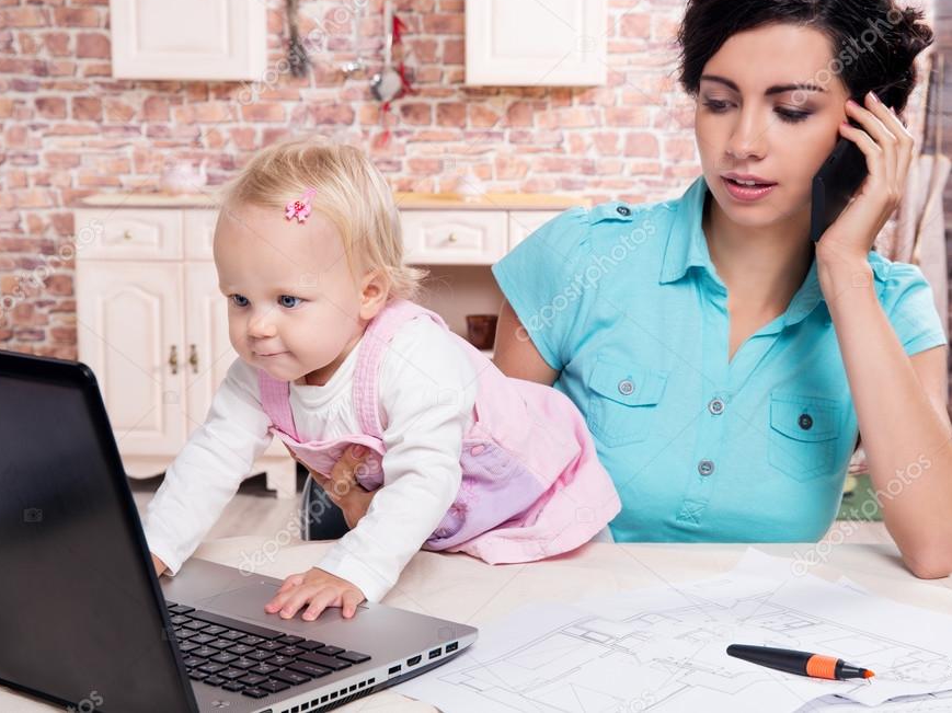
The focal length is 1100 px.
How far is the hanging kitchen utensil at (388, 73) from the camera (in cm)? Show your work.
Opposite edges: (388, 2), (388, 105)
True span across the line of sight ≈ 38.2 cm
Span in pixels = 105 - 2 = 103 px
Distance from the camera = focal length * true span / span in pixels = 1100 * 38.2 / 103 = 408.0 cm
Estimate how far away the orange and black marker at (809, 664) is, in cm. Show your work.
Opposite edges: (725, 651), (874, 675)
True span across the line of sight ≈ 12.2 cm
Span in pixels = sqrt((874 - 725)^2 + (675 - 651)^2) = 151 px
Distance from the camera = focal length * true span / span in pixels = 1100 * 12.2 / 151 = 88.9 cm
